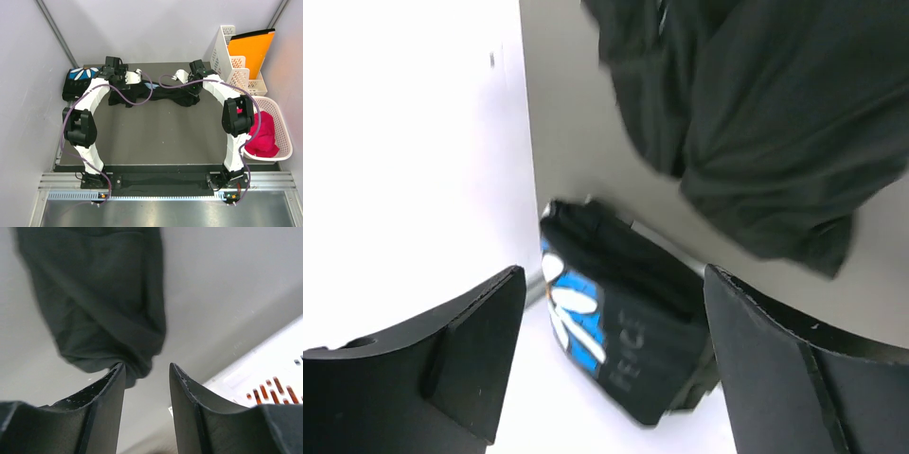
| the spot at pixel [857, 38] or the spot at pixel [495, 169] farther away | spot at pixel [495, 169] |
| camera range to the white wall at [408, 142] (meters) | 0.339 |
| the spot at pixel [447, 236] depth estimate (meters) | 0.428 |
